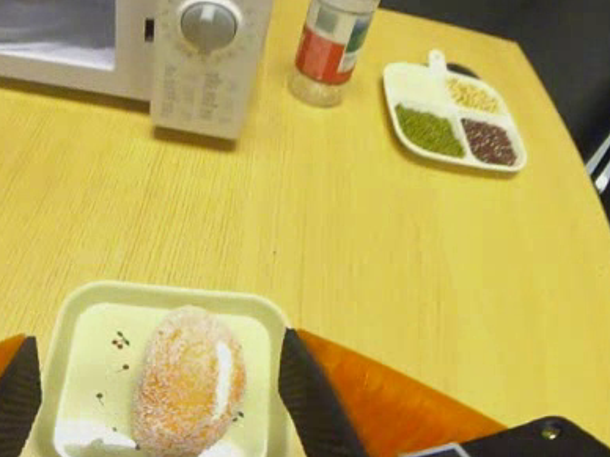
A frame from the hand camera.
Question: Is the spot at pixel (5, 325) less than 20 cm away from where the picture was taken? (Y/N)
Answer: N

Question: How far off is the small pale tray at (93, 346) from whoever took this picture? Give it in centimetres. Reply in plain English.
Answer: The range from the camera to the small pale tray at (93, 346) is 28.5 cm.

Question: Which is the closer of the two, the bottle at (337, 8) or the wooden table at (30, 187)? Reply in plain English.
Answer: Between the bottle at (337, 8) and the wooden table at (30, 187), the one more in the foreground is the wooden table.

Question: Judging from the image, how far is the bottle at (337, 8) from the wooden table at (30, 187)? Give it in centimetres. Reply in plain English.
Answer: The vector from the bottle at (337, 8) to the wooden table at (30, 187) has a length of 29.9 cm.

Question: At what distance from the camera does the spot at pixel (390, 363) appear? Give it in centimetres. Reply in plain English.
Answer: The distance between the lens and the spot at pixel (390, 363) is 33.5 cm.

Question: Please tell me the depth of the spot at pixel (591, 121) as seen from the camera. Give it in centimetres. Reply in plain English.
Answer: The estimated depth of the spot at pixel (591, 121) from the camera is 84.6 cm.

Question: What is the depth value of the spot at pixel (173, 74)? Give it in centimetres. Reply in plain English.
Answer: Measured from the camera, the spot at pixel (173, 74) is 33.7 cm away.

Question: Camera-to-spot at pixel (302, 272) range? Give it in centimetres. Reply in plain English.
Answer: The camera sees the spot at pixel (302, 272) at a depth of 35.9 cm.

